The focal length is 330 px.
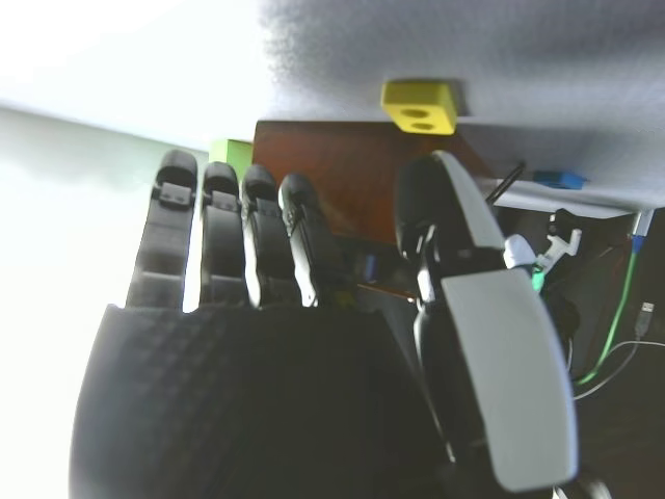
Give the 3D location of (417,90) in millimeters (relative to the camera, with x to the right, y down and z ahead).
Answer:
(32, -67, 124)

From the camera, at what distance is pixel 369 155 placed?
0.189 m

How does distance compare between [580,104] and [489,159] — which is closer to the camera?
[580,104]

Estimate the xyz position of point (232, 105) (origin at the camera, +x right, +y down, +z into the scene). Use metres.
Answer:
(-0.062, -0.098, 0.198)

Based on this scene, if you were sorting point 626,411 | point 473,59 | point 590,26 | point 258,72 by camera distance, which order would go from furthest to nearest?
point 626,411 → point 258,72 → point 473,59 → point 590,26

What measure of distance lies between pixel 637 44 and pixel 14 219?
0.532 metres

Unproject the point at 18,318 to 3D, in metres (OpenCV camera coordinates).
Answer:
(-0.391, 0.063, 0.387)

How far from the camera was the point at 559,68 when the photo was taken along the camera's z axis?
95 mm

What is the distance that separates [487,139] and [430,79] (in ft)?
0.291

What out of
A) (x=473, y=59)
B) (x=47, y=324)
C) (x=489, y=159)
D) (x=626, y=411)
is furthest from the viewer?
(x=626, y=411)

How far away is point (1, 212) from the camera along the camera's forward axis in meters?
0.355

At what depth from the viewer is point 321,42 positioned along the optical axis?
10.5 centimetres

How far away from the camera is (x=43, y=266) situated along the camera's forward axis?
1.289 ft

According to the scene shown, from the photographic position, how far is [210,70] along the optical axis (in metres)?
0.143

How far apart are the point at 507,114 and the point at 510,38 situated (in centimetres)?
6.6

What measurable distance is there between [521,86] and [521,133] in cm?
6.3

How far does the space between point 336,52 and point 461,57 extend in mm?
41

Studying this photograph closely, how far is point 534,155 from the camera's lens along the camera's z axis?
0.210 m

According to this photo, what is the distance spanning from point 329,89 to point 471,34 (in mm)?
74

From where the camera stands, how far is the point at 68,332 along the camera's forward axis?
0.422 meters

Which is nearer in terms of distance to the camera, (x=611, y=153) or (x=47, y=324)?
(x=611, y=153)

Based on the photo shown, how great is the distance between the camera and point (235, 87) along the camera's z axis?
163 millimetres
